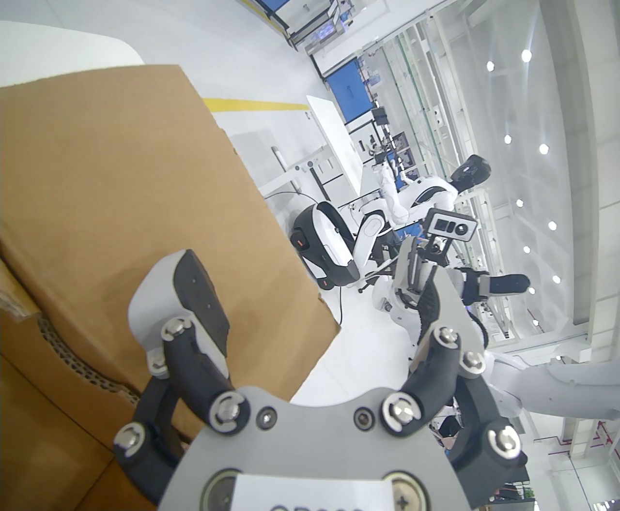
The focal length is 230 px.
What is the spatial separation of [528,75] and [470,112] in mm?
1334

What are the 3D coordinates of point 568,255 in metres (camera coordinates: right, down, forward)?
(5.160, 0.002, 4.334)

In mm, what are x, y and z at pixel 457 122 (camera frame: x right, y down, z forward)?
(3230, -3064, 5118)

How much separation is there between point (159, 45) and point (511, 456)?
6.723 feet

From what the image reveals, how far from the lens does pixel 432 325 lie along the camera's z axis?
8.4cm

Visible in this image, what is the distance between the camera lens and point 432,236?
0.346 meters

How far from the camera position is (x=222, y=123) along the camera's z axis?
1622 millimetres

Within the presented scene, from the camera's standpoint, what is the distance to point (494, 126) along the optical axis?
4.915 m

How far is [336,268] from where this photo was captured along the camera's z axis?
180.7cm

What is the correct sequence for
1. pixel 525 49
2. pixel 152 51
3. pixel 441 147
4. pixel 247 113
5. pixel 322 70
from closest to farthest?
pixel 152 51 < pixel 247 113 < pixel 525 49 < pixel 322 70 < pixel 441 147

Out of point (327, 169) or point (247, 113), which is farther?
point (327, 169)

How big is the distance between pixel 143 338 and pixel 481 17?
6732 mm

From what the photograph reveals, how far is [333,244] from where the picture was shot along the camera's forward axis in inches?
70.27

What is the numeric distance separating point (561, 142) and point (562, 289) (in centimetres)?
313.5

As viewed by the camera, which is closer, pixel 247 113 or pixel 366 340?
pixel 247 113

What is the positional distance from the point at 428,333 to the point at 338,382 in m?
2.009

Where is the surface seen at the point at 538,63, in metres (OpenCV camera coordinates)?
(3.708, -3.210, 3.348)

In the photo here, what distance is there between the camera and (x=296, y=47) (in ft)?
13.620

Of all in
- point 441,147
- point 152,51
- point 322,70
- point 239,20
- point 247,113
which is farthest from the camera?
point 441,147

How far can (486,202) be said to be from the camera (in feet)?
17.857

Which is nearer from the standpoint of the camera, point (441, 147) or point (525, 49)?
point (525, 49)

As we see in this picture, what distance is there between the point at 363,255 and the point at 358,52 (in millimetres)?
5066

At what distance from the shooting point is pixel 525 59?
3.493 metres
